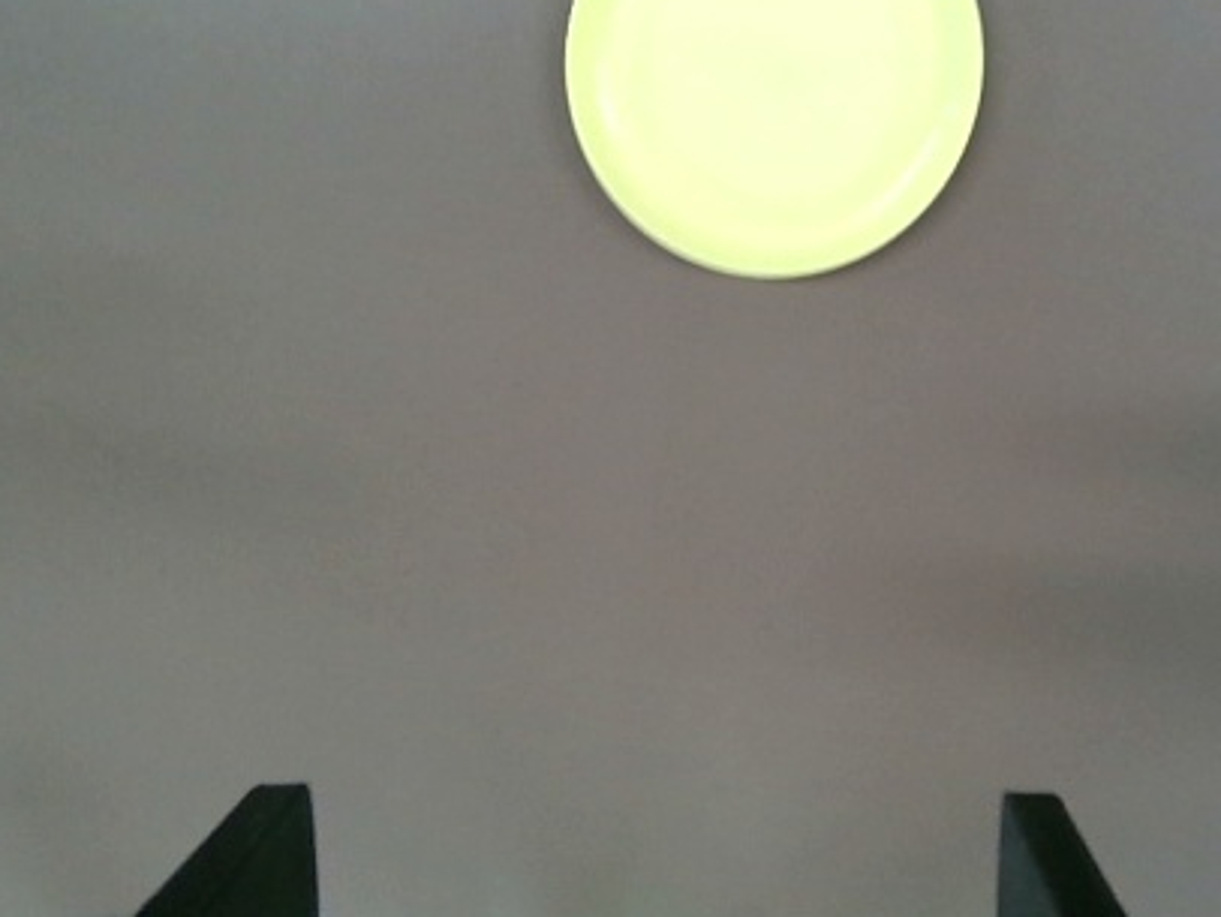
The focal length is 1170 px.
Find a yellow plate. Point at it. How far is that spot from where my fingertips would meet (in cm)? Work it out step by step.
Where the fingertips would meet: at (670, 822), depth ≈ 16.4 cm
Yellow plate: at (777, 16), depth ≈ 51.7 cm
Forward = object depth − fingertip depth = 51.7 − 16.4 = 35.3 cm
Right of the fingertips ≈ 2.4 cm
Down from the fingertips ≈ -23.0 cm
Straight-line distance = √(forward² + right² + down²) = √(35.3² + 2.4² + (-23.0)²) = 42.2 cm
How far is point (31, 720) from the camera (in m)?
0.643
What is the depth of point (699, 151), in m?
0.536
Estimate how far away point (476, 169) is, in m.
0.547
